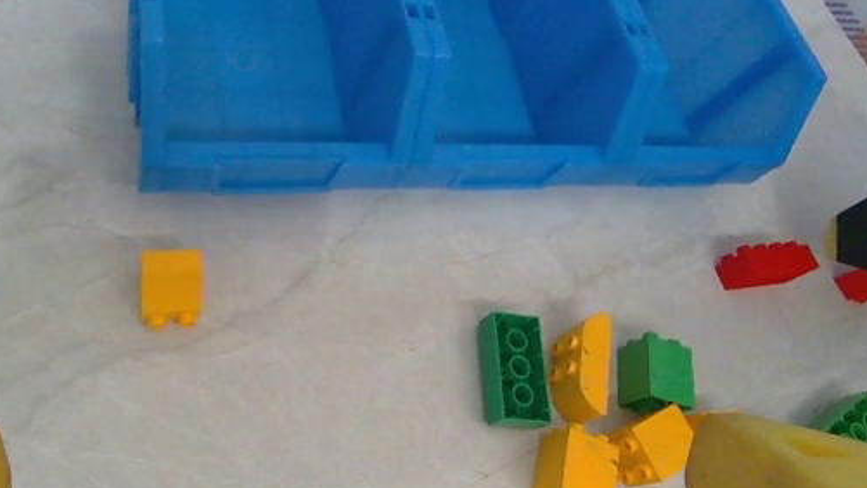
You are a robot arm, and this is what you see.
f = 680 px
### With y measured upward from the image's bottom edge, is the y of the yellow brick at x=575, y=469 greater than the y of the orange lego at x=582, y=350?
No.

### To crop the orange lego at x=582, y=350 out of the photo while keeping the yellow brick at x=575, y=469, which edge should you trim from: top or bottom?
Top.

